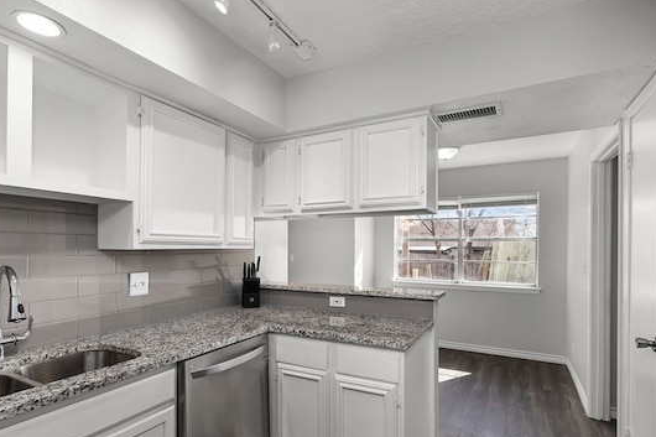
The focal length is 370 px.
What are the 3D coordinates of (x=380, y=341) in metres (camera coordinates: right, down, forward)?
(0.26, 0.62, 1.86)

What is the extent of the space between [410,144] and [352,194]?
0.49m

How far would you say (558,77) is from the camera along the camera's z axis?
1936 mm

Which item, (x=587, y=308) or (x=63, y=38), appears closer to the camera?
(x=63, y=38)

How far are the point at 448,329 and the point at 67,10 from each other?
16.8 feet

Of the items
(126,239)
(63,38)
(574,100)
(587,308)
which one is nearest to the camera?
(63,38)

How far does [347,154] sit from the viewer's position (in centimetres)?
253

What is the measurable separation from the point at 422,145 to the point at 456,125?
1.44 ft

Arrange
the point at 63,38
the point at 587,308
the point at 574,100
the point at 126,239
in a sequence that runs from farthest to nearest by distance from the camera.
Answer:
the point at 587,308 → the point at 574,100 → the point at 126,239 → the point at 63,38

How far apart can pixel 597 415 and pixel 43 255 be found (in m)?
4.04

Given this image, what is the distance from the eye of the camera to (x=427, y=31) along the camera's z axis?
7.05 feet

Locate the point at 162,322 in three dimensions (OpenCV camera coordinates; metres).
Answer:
(-1.01, 0.64, 2.17)

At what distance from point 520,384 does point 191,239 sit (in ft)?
11.7

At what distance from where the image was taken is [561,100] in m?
2.18

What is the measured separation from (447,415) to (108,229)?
115 inches

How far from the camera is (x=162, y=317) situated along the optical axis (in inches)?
86.5

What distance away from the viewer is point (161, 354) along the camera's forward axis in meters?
1.56

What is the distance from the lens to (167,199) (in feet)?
6.69

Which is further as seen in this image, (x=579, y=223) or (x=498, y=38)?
(x=579, y=223)

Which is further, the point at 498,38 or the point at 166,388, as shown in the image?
the point at 498,38

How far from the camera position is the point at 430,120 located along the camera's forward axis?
237 cm

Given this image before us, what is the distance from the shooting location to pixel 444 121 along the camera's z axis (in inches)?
98.6

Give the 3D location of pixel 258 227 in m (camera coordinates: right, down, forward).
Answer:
(-0.59, 0.07, 3.03)
